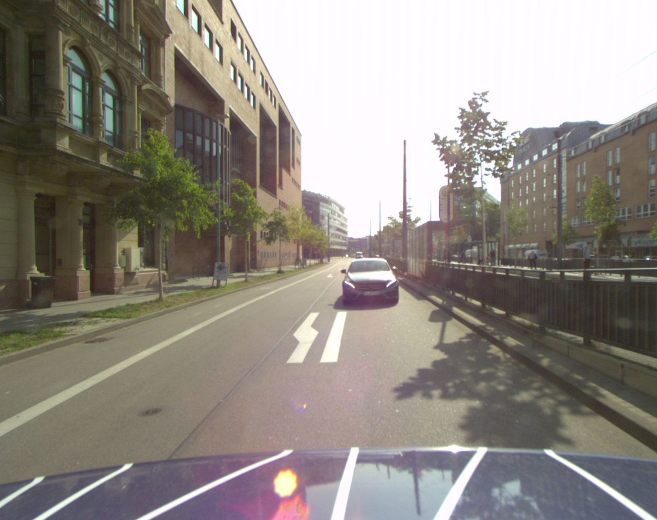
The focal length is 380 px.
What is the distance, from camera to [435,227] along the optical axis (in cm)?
1712

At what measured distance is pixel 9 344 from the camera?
311 inches

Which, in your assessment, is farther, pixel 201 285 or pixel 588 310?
pixel 201 285

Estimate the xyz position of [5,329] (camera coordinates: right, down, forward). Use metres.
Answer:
(-7.33, 1.60, 9.23)

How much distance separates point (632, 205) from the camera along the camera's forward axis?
4546 cm

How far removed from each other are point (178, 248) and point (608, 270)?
25683mm

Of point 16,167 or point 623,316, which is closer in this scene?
point 623,316

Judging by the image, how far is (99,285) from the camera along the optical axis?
50.1ft

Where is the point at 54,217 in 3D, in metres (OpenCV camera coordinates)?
(-9.11, -1.42, 13.41)

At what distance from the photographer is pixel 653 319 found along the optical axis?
335 centimetres

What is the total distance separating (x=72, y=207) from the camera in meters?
13.4

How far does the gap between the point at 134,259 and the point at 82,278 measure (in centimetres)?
335

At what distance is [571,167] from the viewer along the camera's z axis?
5936 cm

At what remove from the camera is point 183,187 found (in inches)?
495

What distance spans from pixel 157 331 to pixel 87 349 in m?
1.67

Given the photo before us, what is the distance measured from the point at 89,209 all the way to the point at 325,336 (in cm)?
1201

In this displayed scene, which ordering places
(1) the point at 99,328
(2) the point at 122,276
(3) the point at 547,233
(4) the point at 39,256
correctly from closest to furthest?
(1) the point at 99,328 < (4) the point at 39,256 < (2) the point at 122,276 < (3) the point at 547,233

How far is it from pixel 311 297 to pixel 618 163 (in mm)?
54020

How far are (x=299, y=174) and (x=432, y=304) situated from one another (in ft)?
167

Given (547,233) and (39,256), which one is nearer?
(39,256)

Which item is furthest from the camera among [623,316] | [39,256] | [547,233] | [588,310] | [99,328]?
[547,233]

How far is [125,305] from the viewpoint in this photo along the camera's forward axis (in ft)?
43.8

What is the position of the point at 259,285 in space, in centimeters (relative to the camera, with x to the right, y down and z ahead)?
(-387, 145, 2224)
